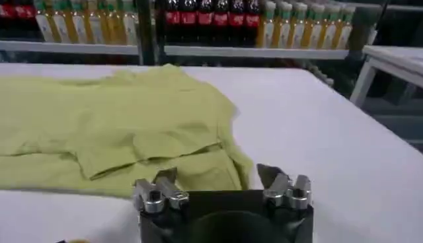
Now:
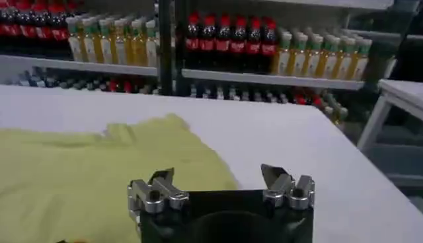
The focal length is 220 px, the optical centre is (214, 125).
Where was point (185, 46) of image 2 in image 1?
[166, 21]
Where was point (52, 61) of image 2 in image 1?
[21, 43]
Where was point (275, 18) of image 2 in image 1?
out of view
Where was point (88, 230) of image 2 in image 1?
[72, 193]
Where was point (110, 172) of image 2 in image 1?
[93, 137]
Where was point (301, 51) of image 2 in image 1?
[286, 21]
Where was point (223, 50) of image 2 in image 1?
[206, 23]
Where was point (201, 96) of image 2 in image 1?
hidden
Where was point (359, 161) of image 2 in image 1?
[353, 114]
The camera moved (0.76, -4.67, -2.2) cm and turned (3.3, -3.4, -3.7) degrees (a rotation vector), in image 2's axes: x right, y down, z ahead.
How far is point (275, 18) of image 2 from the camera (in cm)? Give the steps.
In image 1: out of view, so can't triangulate
Depth ≈ 121.7 cm
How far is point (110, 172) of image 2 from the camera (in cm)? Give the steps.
In image 1: (93, 137)
Lens distortion: small
Without the rotation = (93, 137) rotated by (-3.3, 3.4, 3.7) degrees = (108, 142)
Shift in y = 142 - 172 = -30 px
Pixels from centre = 142 - 125 = 17 px
Depth = (focal length · move down - pixels from centre · move ahead) / shift = (220 · (-4.67) - 17 · (-2.2)) / (-30) = (-1027.4 - (-37.4)) / (-30) = -990 / (-30) = 33.0 cm
